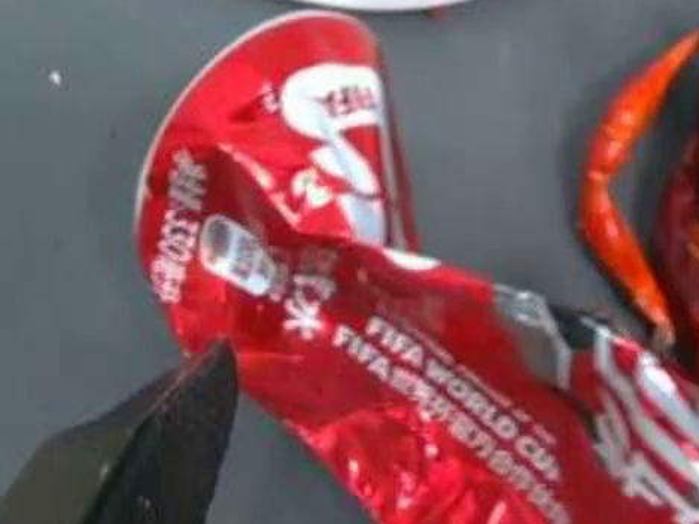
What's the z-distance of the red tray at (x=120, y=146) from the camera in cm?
I don't see any red tray in this image.

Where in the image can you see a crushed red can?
(x=495, y=448)

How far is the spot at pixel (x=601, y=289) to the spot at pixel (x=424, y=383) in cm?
7.1cm

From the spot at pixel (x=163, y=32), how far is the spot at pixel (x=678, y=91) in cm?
13.9cm

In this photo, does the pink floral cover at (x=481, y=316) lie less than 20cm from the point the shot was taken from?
No pink floral cover in view, so I can't say.

